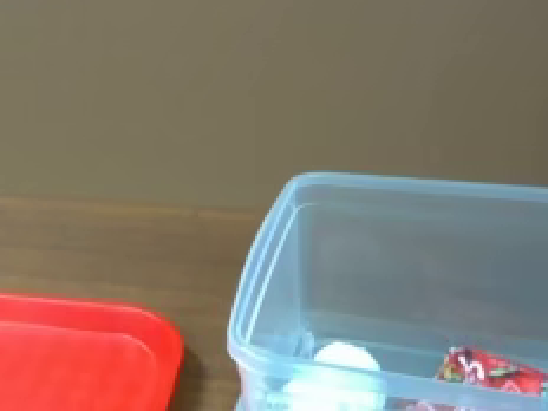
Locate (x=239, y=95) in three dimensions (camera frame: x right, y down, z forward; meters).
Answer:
(-0.029, -0.085, 0.602)

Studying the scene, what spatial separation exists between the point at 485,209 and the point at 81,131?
34.5cm

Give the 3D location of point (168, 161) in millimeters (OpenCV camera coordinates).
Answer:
(-88, -36, 628)

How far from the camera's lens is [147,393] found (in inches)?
15.80

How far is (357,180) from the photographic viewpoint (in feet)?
1.365

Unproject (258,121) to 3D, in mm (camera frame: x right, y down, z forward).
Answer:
(-15, -65, 609)

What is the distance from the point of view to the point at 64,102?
61.3 centimetres

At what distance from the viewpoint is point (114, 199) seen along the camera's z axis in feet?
2.116

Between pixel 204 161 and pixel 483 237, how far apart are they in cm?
27.0

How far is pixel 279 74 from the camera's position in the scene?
59.3cm

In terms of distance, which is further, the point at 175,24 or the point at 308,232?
the point at 175,24

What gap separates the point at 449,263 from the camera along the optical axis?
1.404 feet

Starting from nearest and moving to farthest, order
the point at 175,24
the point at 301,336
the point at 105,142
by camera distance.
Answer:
the point at 301,336, the point at 175,24, the point at 105,142

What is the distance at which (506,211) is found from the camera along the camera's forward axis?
408mm

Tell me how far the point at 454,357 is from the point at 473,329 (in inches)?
1.06

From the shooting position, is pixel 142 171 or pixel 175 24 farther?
pixel 142 171

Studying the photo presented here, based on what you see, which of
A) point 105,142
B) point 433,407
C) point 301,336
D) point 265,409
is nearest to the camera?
point 433,407

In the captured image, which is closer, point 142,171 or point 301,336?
point 301,336

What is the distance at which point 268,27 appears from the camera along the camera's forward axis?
58.0 cm

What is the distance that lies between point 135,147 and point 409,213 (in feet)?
0.927

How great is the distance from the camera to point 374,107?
1.966ft

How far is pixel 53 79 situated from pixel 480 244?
0.361 m

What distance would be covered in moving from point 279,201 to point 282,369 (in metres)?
0.137
